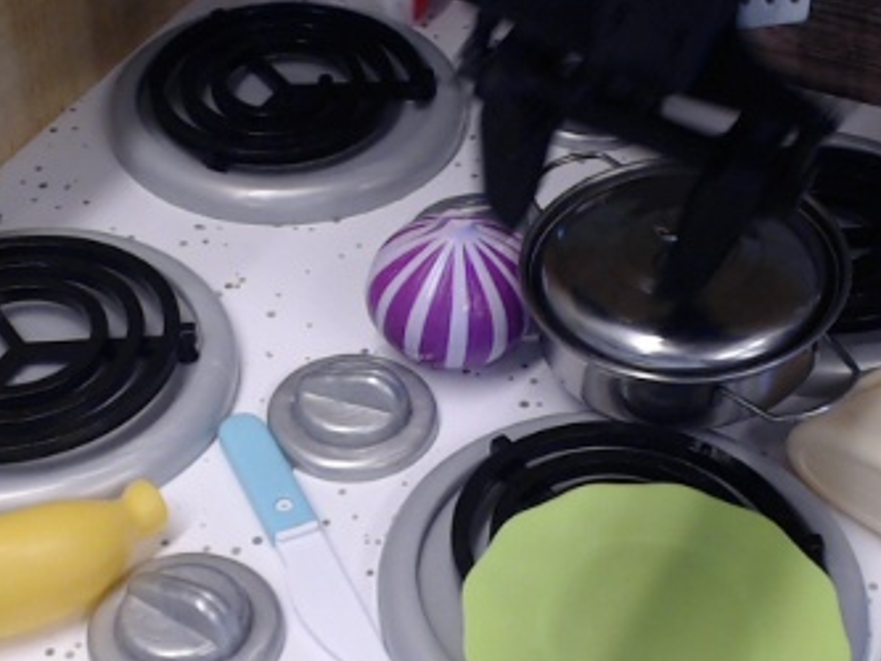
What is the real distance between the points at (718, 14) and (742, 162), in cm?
3.8
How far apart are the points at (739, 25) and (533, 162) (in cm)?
6.9
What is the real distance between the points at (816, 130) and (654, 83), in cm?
4.2
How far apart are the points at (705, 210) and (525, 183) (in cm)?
6.1
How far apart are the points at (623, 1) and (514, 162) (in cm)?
6.0
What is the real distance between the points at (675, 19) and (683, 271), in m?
0.075
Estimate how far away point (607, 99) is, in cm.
42.4
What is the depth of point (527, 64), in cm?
42.2
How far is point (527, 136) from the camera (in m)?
0.435
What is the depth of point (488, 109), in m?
0.427
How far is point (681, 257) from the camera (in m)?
0.435
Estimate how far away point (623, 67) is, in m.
0.403
